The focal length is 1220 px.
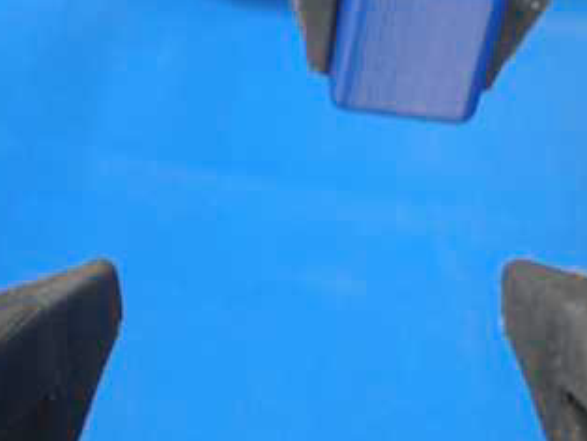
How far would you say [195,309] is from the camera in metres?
0.52

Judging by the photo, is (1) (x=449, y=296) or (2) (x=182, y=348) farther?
(1) (x=449, y=296)

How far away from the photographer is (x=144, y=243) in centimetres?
54.6

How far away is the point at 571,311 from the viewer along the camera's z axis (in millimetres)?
127

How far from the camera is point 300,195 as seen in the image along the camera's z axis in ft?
1.93

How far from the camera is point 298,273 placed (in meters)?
0.55

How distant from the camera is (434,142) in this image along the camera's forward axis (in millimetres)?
635

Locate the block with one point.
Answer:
[414, 12]

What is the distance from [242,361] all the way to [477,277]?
128 millimetres

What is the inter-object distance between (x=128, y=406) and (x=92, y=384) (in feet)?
1.09

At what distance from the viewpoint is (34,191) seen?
56.0 cm

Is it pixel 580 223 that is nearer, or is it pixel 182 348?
pixel 182 348

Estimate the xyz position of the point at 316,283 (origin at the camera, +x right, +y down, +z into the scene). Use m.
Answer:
(0.011, 0.028, 0.546)

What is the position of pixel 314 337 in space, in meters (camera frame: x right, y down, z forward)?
(0.009, 0.050, 0.520)

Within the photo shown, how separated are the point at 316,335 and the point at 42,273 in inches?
4.73

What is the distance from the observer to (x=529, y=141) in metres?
0.65

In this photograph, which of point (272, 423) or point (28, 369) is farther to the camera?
point (272, 423)

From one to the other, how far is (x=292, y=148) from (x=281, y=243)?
72mm
